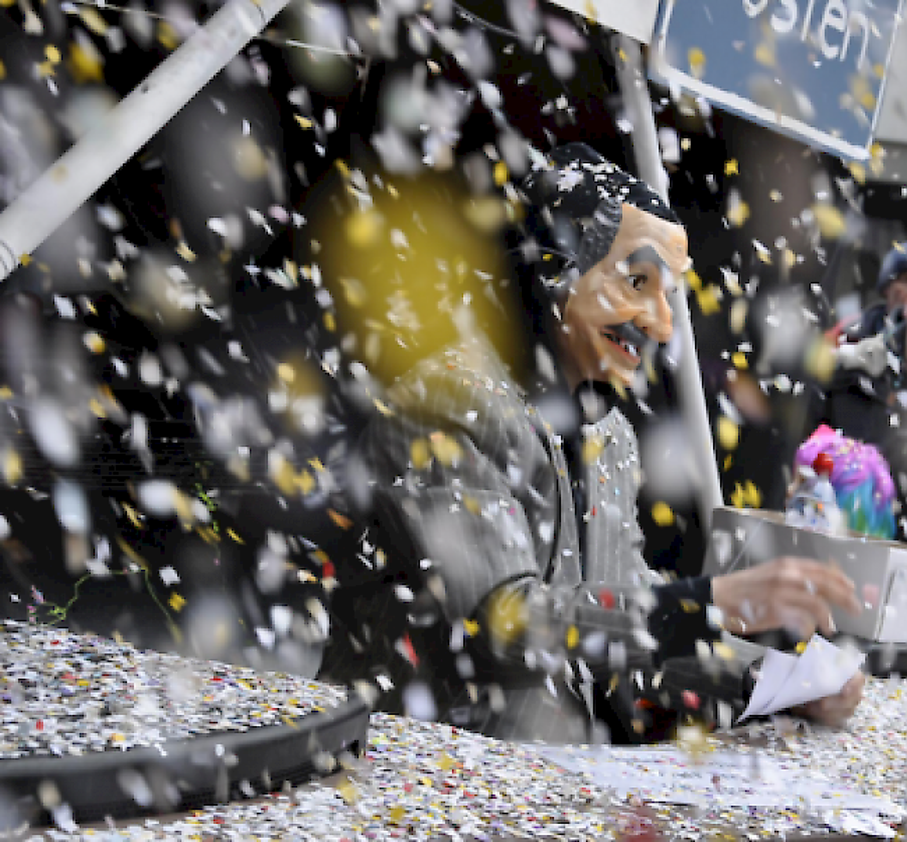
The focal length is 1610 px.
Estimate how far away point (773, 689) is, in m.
1.818
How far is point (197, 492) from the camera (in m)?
2.509
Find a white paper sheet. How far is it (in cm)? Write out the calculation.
Position in the image: (715, 779)
Edges: (542, 751), (902, 810)
Span in the image = √((902 - 542)² + (810 - 751)²) = 365 px
Real span ≈ 36.9 cm
Distance from the camera = focal length × real span / span in the image = 1610 × 36.9 / 365 = 162.8 cm
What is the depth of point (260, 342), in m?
2.641
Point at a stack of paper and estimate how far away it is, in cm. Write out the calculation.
Position in the image: (801, 676)
Edges: (738, 719), (861, 652)
Span in the image = √((861 - 738)² + (719 - 652)²) = 140 px
Real span ≈ 16.0 cm
Distance from the camera = focal length × real span / span in the image = 1610 × 16.0 / 140 = 184.0 cm
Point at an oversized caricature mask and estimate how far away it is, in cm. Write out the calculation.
Position in the image: (604, 261)
Edges: (582, 144), (627, 384)
Span in the image = √((627 - 582)² + (384 - 144)²) = 244 px
Real span ≈ 31.3 cm
Distance from the camera = focal length × real span / span in the image = 1610 × 31.3 / 244 = 206.5 cm
